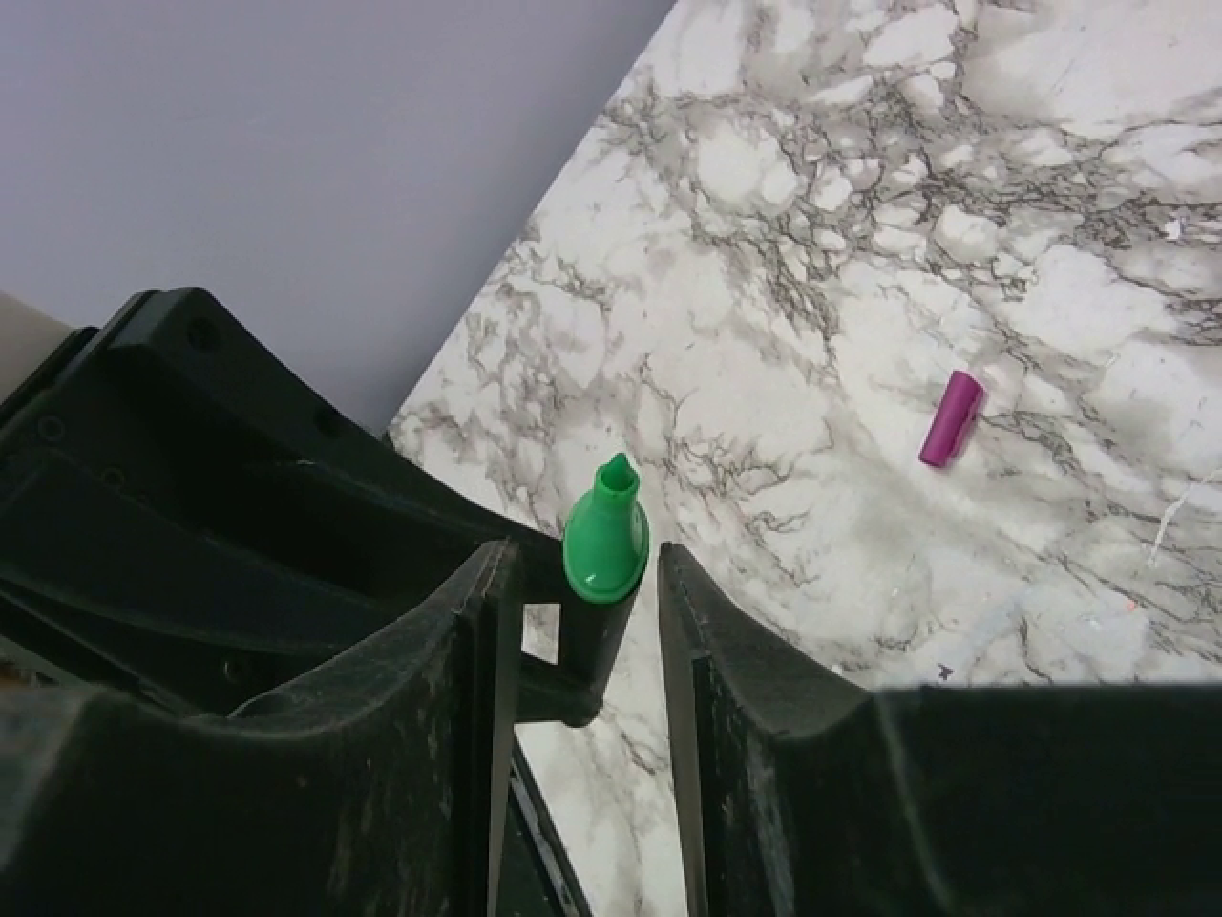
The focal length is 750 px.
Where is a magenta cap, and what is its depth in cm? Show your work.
Position in the image: (965, 392)
Opposite edges: (935, 465), (971, 376)
Size in pixels = sqrt((971 - 935)**2 + (465 - 376)**2) = 96 px
Real size ~ 4.1 cm
Distance = focal length * real size / size in pixels = 750 * 4.1 / 96 = 32.0 cm
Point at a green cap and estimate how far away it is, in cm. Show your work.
Position in the image: (608, 526)
Opposite edges: (566, 528), (648, 528)
Size in pixels = 648 - 566 = 82 px
Real size ~ 1.6 cm
Distance = focal length * real size / size in pixels = 750 * 1.6 / 82 = 14.6 cm
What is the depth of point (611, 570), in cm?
13.8
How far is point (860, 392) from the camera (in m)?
0.36
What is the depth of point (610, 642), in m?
0.16
